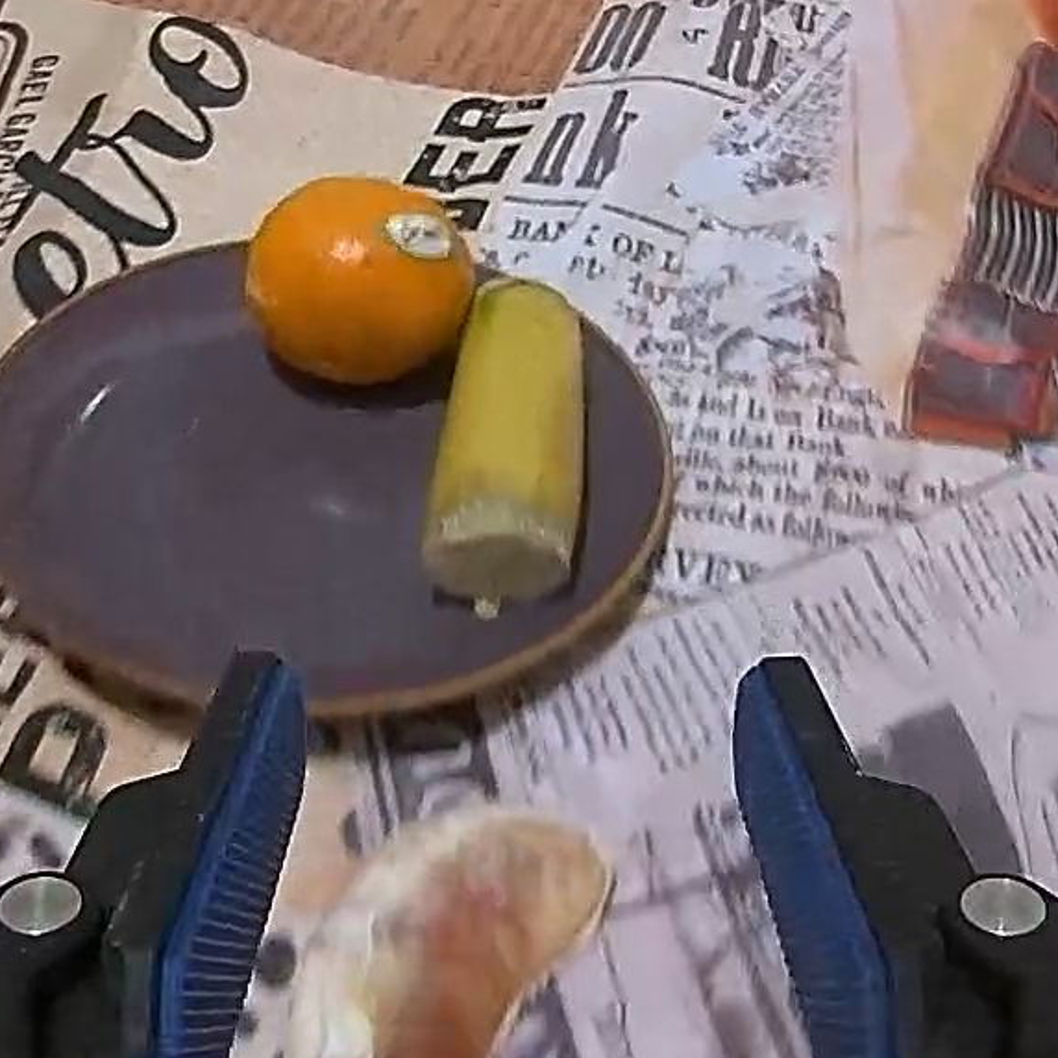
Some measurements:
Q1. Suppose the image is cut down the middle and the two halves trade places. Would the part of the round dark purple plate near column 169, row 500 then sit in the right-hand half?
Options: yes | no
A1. yes

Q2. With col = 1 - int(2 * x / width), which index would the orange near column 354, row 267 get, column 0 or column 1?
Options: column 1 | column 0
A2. column 1

